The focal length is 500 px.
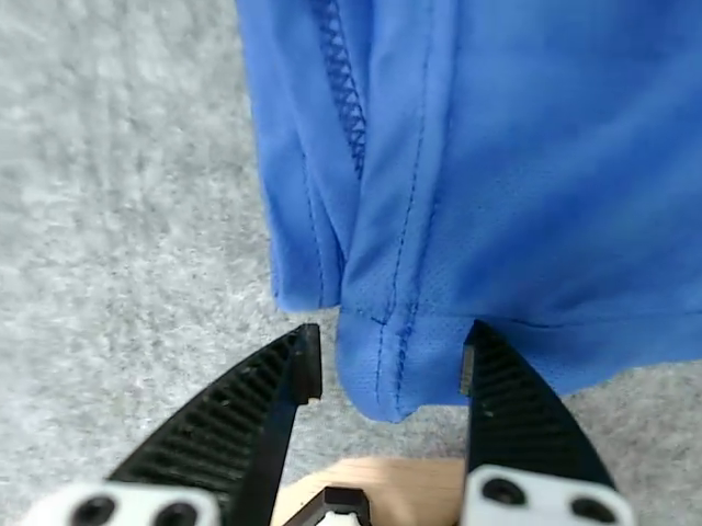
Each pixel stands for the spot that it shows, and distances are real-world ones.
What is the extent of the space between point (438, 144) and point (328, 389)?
7.9 cm

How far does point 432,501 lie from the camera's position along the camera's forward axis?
17.6 cm

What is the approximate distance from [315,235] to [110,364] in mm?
76

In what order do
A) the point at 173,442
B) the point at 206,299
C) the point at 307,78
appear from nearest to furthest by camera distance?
the point at 173,442
the point at 307,78
the point at 206,299

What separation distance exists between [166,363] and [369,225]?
7.5 cm

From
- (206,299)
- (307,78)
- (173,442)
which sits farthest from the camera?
(206,299)

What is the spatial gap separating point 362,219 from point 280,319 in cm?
3.8

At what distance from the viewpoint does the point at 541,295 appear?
0.129m

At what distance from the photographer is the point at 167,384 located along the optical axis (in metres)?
0.153

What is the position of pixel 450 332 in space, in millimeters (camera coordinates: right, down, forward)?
(30, 20, 132)

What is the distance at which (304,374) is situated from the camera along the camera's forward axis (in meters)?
0.121

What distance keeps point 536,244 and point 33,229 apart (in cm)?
12.9

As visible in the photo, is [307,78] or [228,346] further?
[228,346]

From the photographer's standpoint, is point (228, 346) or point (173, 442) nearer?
point (173, 442)

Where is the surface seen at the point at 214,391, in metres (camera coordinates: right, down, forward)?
(-0.025, 0.028, 0.102)

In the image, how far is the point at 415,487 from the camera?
0.566ft

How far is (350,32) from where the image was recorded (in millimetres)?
108

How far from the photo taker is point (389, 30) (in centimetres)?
10.6

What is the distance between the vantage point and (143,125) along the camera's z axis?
11.9cm

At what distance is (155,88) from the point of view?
0.377ft

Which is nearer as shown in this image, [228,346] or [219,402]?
[219,402]

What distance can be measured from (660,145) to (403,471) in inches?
4.89

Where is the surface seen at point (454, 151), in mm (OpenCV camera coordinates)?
(27, -24, 115)
